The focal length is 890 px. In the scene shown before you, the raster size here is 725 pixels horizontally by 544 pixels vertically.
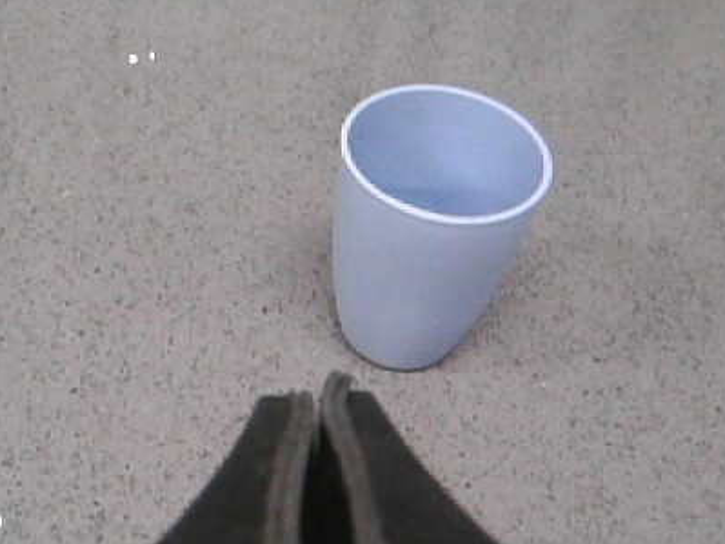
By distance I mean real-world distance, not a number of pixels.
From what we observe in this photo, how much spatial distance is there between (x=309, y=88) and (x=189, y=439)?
24.2cm

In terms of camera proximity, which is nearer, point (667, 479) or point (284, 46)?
point (667, 479)

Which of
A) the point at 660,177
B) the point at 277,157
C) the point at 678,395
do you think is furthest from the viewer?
the point at 660,177

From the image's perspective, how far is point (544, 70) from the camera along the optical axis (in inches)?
22.01

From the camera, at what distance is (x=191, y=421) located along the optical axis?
0.35m

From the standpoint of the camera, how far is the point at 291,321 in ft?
1.30

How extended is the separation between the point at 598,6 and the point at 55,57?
364 millimetres

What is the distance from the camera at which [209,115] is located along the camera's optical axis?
0.48 meters

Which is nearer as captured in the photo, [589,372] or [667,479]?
[667,479]

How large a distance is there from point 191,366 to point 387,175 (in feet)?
0.38

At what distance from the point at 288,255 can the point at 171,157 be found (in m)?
0.09

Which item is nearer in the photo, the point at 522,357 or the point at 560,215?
the point at 522,357

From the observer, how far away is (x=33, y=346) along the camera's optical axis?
1.206ft

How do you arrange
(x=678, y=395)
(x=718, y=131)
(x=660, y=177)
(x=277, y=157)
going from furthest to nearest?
(x=718, y=131) → (x=660, y=177) → (x=277, y=157) → (x=678, y=395)

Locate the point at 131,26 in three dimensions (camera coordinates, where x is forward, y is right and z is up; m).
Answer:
(0.531, -0.140, 0.149)

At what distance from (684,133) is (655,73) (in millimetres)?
60

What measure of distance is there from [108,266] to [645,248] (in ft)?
0.87

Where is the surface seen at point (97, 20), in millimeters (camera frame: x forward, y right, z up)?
(530, -161, 152)

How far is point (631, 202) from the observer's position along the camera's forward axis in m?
0.48

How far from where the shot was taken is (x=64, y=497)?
32.6cm

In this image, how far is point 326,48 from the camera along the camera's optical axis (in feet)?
1.78

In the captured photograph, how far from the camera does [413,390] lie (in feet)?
1.25

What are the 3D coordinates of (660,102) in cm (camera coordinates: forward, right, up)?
(55.1, 18.0, 10.3)
